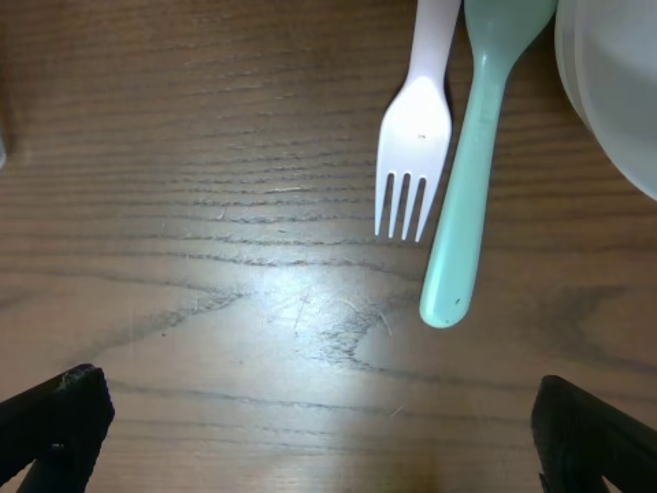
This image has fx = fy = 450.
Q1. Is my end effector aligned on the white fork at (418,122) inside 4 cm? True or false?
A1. false

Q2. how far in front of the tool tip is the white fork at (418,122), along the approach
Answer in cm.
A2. 9.1 cm

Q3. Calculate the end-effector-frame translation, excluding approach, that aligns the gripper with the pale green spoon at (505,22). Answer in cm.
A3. right: 6.2 cm, then up: 7.7 cm

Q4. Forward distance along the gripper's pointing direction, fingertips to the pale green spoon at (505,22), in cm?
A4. 9.1 cm

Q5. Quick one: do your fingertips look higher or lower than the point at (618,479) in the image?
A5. higher

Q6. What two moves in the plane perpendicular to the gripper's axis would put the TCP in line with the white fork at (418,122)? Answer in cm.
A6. right: 3.6 cm, then up: 4.5 cm

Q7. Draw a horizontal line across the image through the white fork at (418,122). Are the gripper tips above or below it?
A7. below

